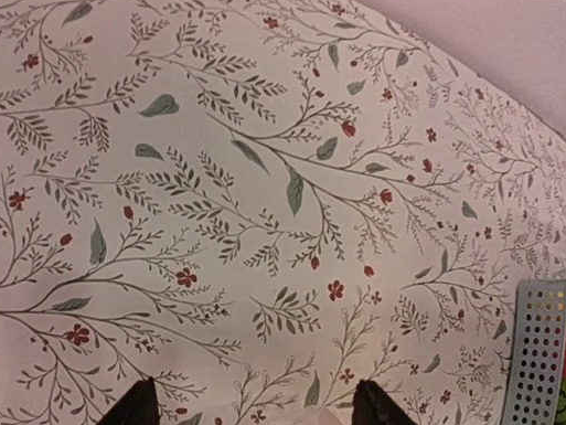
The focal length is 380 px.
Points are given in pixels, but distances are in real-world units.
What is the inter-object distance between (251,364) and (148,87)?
0.23m

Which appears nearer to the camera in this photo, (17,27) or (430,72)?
(17,27)

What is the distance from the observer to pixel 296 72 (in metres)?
0.34

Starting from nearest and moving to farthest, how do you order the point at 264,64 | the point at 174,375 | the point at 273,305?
the point at 174,375 < the point at 273,305 < the point at 264,64

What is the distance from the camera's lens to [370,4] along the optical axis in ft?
1.32

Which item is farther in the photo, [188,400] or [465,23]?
[465,23]

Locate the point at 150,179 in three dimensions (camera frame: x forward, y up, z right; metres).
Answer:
(0.266, 0.025, -0.098)

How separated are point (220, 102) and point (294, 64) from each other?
3.42 inches

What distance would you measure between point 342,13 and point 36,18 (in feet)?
1.02

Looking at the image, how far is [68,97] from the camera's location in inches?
9.72

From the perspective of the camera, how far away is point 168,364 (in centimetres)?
25.0

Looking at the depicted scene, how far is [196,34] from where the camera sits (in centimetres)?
29.9

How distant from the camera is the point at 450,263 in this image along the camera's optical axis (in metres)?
0.38

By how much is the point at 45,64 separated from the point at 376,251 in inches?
12.96

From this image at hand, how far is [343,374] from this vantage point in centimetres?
30.8

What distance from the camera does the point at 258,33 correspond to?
32.5cm

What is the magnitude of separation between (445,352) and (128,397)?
1.213 ft

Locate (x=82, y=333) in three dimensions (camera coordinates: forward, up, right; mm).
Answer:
(228, -86, -139)

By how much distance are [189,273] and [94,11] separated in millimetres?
236

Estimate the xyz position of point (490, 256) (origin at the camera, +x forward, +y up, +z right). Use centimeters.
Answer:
(41.5, -5.4, 25.6)

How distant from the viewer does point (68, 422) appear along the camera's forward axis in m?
0.21

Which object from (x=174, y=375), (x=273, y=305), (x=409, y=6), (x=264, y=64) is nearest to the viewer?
(x=174, y=375)

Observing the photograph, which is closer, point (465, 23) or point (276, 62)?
point (276, 62)
